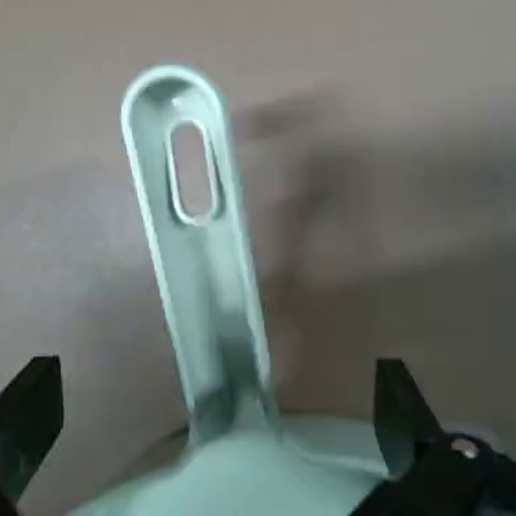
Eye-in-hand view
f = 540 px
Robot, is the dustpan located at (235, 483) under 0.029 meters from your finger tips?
No

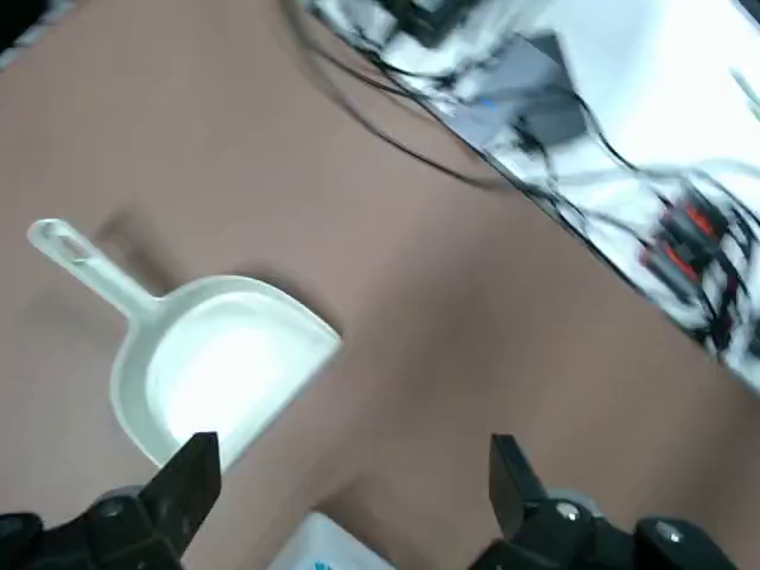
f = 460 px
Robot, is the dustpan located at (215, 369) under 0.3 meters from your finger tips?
No

